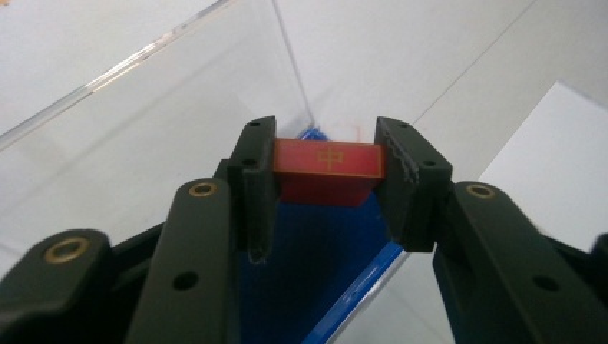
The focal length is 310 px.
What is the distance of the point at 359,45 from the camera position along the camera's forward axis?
233 millimetres

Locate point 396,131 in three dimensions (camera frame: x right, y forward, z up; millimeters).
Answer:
(30, 101, 13)

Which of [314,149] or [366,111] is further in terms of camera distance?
[366,111]

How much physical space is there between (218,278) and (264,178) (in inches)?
1.30

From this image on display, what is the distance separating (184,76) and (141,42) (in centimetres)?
5.0

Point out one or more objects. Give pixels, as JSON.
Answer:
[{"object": "clear-walled box", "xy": [178, 108]}]

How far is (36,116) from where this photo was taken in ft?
0.666

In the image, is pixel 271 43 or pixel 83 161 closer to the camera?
pixel 83 161

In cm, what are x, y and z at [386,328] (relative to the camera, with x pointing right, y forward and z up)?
(4.1, 15.6, -7.9)

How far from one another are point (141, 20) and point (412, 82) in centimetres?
21.2

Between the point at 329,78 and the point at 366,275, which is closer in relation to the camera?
the point at 366,275

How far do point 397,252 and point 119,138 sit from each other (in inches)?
7.14

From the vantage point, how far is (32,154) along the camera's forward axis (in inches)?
7.55

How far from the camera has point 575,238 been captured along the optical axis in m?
0.175

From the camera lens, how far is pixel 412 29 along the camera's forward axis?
0.788 ft

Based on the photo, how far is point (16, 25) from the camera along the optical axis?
0.235 meters

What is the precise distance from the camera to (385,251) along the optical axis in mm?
157

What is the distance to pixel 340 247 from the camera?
0.518 ft
